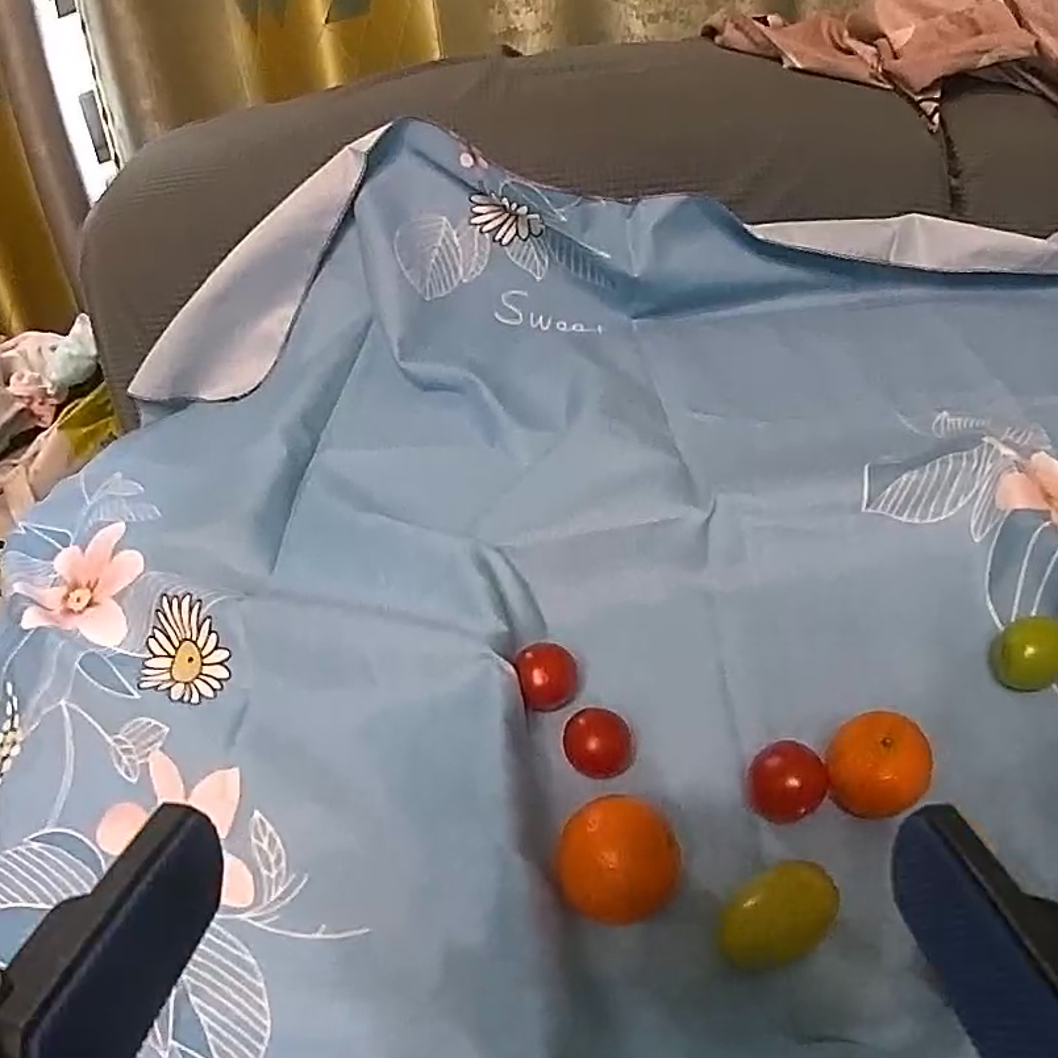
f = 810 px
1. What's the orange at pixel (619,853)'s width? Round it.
I'd say 4 centimetres.
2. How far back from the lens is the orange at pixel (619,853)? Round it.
Looks like 26 centimetres.
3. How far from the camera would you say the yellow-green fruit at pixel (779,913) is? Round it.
Its depth is about 24 centimetres.
